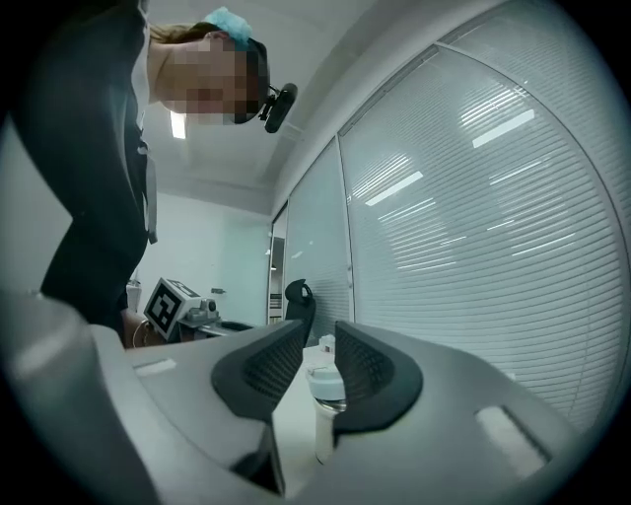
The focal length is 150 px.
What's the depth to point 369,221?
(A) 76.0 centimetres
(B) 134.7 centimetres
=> A
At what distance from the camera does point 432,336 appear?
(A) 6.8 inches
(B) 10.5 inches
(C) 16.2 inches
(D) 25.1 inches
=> C
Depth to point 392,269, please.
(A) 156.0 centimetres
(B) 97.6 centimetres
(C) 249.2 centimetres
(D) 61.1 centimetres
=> D
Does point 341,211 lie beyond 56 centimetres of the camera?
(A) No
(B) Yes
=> B
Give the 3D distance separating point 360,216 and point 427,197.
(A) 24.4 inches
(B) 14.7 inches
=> B
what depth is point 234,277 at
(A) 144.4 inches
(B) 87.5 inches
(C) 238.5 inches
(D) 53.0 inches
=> B
